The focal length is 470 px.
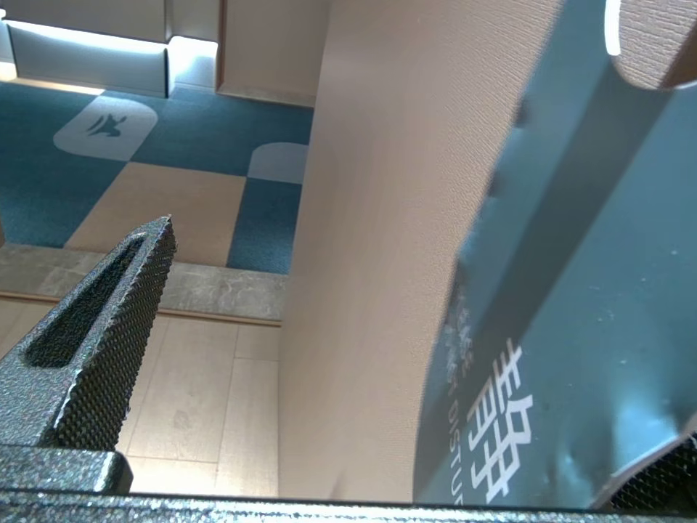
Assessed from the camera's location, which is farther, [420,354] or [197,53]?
[197,53]

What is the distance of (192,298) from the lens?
1387 mm

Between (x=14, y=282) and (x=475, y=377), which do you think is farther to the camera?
(x=14, y=282)

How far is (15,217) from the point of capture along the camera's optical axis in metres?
1.56

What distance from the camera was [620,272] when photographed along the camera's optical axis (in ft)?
0.24

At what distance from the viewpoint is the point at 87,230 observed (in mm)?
1565

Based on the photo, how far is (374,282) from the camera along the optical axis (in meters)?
0.40

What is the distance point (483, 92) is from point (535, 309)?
172 millimetres

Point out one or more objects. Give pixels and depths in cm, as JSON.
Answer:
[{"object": "sign", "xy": [607, 290], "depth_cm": 7.7}]

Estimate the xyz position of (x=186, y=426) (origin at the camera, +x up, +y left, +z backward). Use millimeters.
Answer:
(-378, 371, -1051)

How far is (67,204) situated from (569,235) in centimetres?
194.3

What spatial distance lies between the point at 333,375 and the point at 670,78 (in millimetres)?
452

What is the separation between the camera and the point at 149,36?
101.01 inches

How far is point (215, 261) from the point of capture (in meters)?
1.55

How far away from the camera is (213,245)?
1627mm

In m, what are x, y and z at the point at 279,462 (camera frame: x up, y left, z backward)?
(-0.428, 0.149, -0.992)

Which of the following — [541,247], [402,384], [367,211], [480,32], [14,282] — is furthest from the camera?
[14,282]

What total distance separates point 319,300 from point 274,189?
4.667 ft
